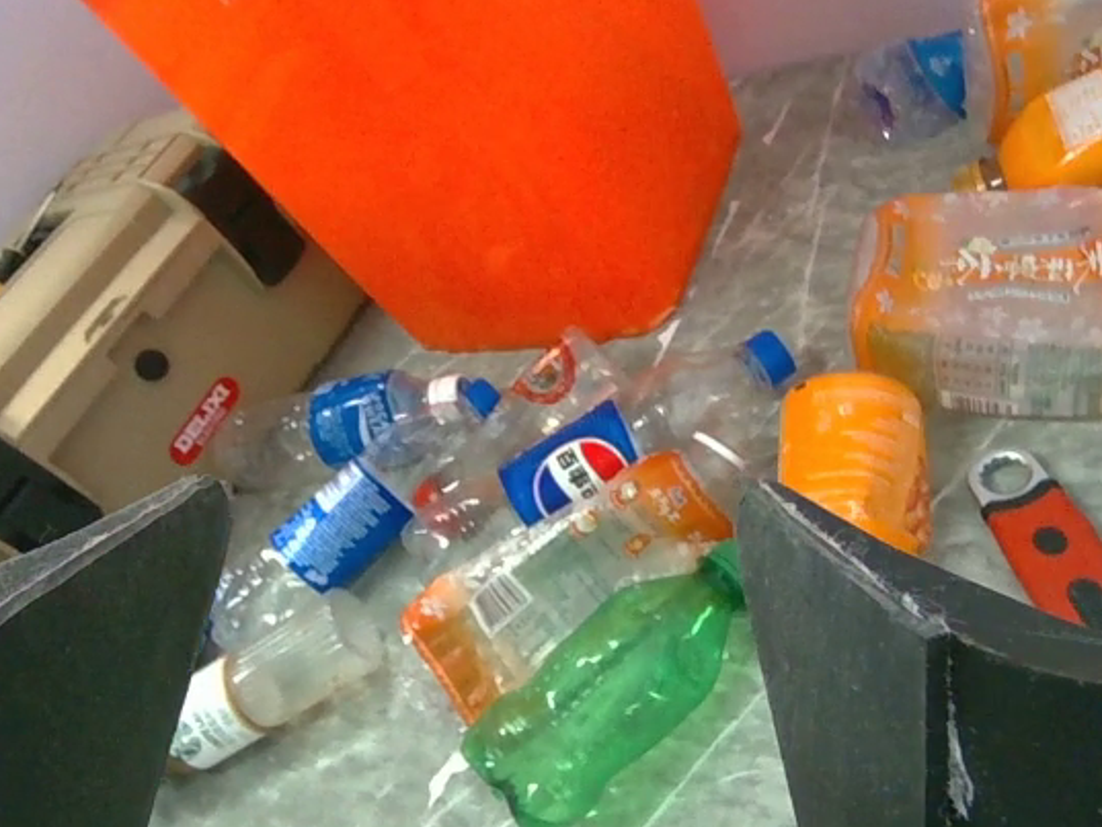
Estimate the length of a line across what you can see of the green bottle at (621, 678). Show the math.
True size ~ 5.8 cm
Edge pixels: (577, 629), (669, 731)
Size in the image = sqrt((669 - 577)**2 + (731 - 629)**2) = 137 px
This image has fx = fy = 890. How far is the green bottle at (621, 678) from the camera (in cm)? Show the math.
Depth = focal length * true size / size in the image = 890 * 5.8 / 137 = 37.7 cm
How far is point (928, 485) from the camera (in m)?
0.422
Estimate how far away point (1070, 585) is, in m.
0.347
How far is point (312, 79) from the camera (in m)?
0.492
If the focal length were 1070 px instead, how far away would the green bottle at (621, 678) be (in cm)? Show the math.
Depth = focal length * true size / size in the image = 1070 * 5.8 / 137 = 45.3 cm
